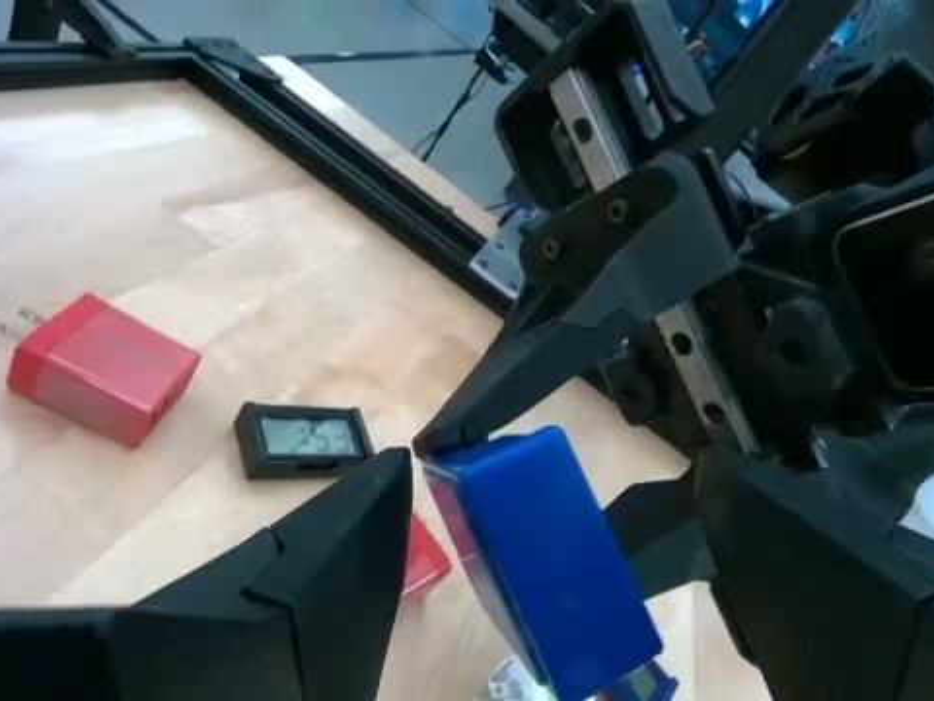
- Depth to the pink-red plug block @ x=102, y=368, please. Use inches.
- Approx. 10.0in
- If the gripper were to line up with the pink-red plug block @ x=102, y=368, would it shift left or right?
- Left
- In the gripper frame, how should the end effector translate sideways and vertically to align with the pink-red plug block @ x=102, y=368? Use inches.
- 6.7in left, then 1.4in down
